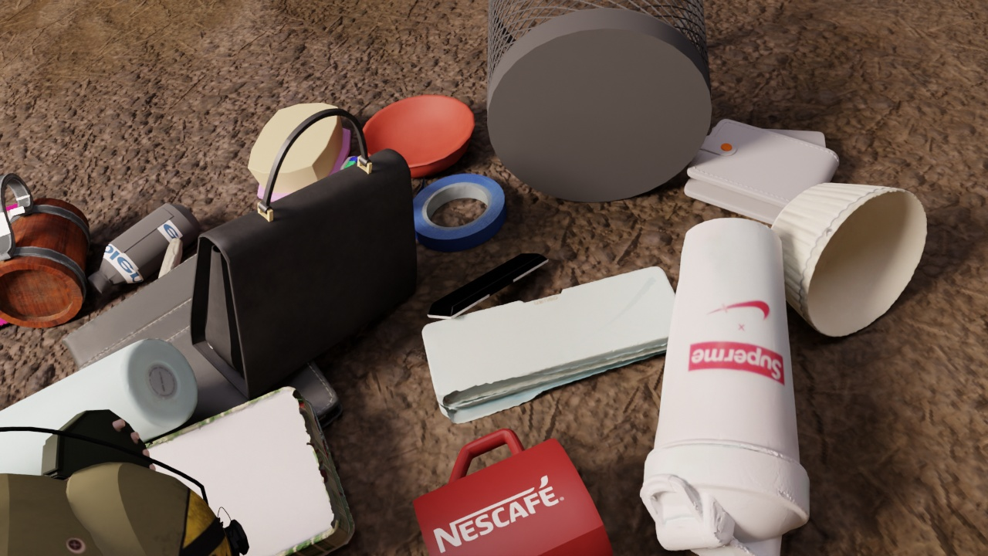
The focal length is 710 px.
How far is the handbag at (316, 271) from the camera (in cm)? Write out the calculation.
Edges: (401, 154), (216, 370)
True span ≈ 20.9 cm
Span in pixels = √((401 − 216)² + (370 − 154)²) = 284 px
Distance from the camera = focal length × true span / span in pixels = 710 × 20.9 / 284 = 52.2 cm
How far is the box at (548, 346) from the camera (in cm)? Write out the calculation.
Edges: (430, 376), (671, 309)
True span ≈ 19.3 cm
Span in pixels = √((671 − 430)² + (376 − 309)²) = 250 px
Distance from the camera = focal length × true span / span in pixels = 710 × 19.3 / 250 = 54.8 cm
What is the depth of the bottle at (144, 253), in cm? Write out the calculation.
Edges: (93, 287), (193, 214)
True span ≈ 12.0 cm
Span in pixels = √((193 − 93)² + (287 − 214)²) = 124 px
Distance from the camera = focal length × true span / span in pixels = 710 × 12.0 / 124 = 68.7 cm
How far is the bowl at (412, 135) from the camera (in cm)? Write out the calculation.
Edges: (363, 127), (474, 127)
True span ≈ 11.8 cm
Span in pixels = 474 − 363 = 111 px
Distance from the camera = focal length × true span / span in pixels = 710 × 11.8 / 111 = 75.5 cm
